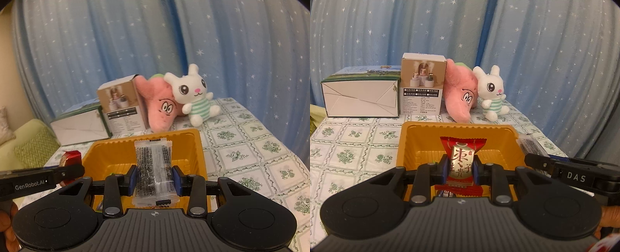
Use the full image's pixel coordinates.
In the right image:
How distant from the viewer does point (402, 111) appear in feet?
1.448

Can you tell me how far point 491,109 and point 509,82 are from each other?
1.084 ft

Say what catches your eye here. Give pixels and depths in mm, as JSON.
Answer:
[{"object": "red candy", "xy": [462, 155], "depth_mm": 138}, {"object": "orange tray", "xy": [406, 139], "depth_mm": 264}]

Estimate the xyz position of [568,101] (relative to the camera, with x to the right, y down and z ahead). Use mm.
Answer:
(767, -151, 820)

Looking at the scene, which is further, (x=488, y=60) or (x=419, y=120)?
(x=488, y=60)

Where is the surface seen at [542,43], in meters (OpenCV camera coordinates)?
(0.446, -0.435, 0.621)

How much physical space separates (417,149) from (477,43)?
1.674 ft

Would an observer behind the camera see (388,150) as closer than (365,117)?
Yes

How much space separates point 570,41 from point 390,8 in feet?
3.257

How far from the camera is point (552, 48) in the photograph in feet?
2.048

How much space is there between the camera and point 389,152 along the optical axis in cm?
30.2

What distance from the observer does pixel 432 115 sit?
478mm

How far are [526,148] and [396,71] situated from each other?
434 millimetres

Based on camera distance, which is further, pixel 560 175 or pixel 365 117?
pixel 365 117

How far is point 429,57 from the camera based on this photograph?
39.9 centimetres

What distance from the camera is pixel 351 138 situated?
0.299 metres

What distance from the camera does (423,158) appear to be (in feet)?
1.018

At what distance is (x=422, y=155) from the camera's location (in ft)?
1.035
